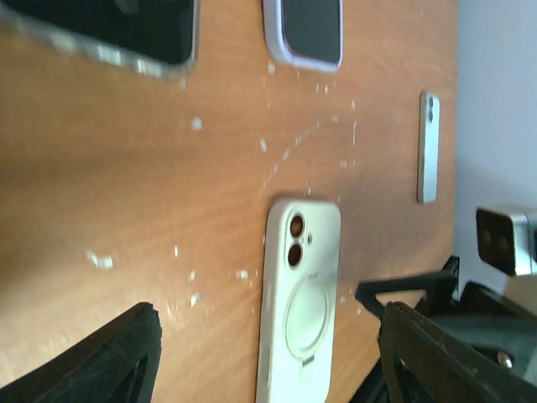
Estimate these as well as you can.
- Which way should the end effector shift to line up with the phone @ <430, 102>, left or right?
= right
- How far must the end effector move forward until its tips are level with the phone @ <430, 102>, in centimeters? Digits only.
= 38.2
